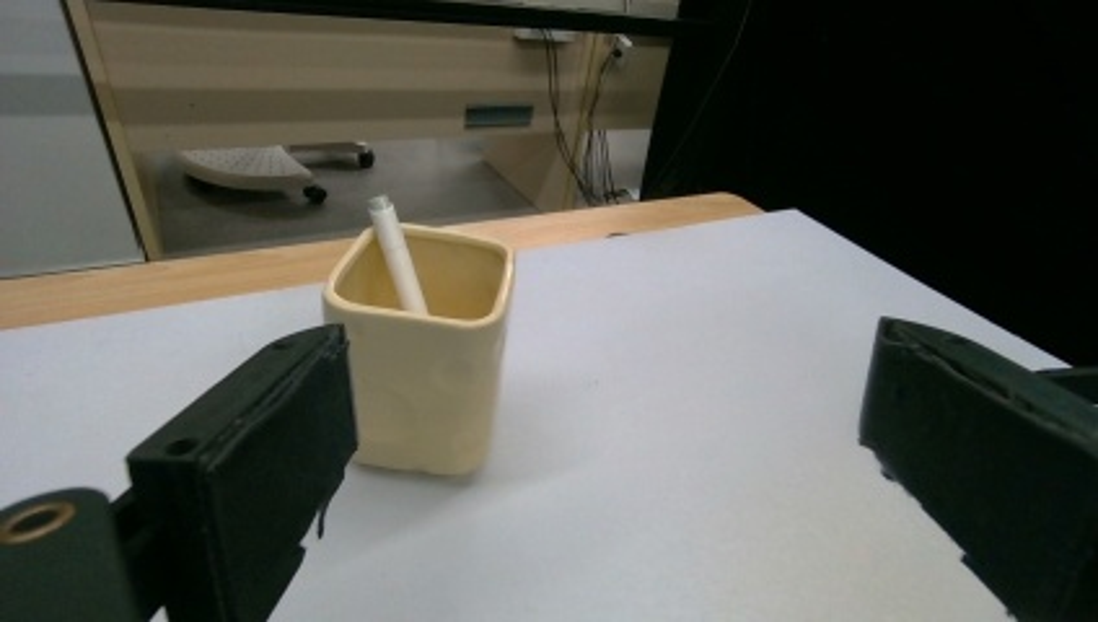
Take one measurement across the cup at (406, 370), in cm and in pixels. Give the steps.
Actual size ≈ 12.7 cm
Edge pixels: (392, 467), (427, 228)
Apparent size = √((427 - 392)² + (467 - 228)²) = 242 px
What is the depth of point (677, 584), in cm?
27.9
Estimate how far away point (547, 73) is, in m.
1.578
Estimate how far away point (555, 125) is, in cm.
169.1
